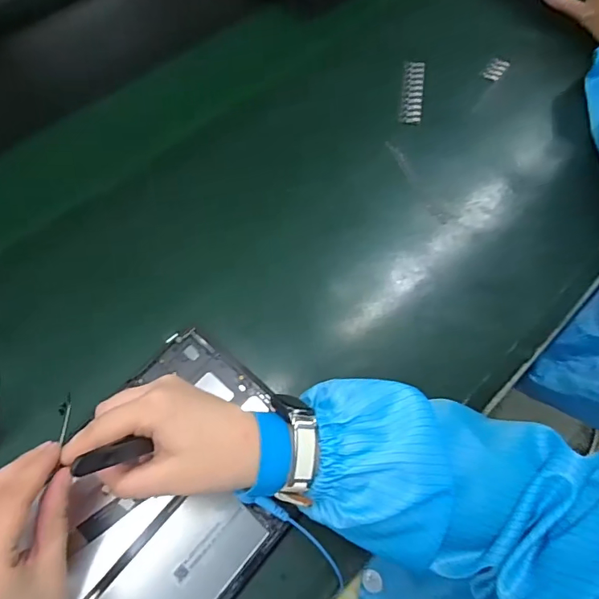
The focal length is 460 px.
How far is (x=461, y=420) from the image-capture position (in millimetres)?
338

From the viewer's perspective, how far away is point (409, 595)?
457 millimetres

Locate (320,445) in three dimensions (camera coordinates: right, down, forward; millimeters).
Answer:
(10, 88, 280)

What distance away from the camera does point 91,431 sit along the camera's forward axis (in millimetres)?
243

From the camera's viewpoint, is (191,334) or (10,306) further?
(10,306)

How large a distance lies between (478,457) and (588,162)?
1.202ft

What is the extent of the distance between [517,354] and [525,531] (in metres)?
0.159

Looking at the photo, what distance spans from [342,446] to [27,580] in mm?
181

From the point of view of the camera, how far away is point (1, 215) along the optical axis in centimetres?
40.7

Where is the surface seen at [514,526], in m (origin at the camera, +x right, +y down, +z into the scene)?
(0.127, 0.138, 0.301)

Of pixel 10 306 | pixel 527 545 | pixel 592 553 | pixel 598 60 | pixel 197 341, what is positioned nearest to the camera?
pixel 592 553

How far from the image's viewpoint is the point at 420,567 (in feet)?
0.994

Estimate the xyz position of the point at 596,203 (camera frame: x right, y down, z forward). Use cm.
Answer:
(28.7, -9.5, 49.4)

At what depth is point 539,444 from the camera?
33.9cm

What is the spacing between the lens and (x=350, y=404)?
30.2cm

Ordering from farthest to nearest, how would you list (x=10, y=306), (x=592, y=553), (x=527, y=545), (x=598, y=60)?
(x=598, y=60) → (x=10, y=306) → (x=527, y=545) → (x=592, y=553)

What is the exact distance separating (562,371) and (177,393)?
0.589 m

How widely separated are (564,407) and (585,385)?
62mm

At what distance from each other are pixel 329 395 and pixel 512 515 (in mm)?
130

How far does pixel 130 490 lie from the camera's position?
0.808 feet

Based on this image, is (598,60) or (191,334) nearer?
(191,334)

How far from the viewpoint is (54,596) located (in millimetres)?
222

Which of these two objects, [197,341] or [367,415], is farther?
[197,341]
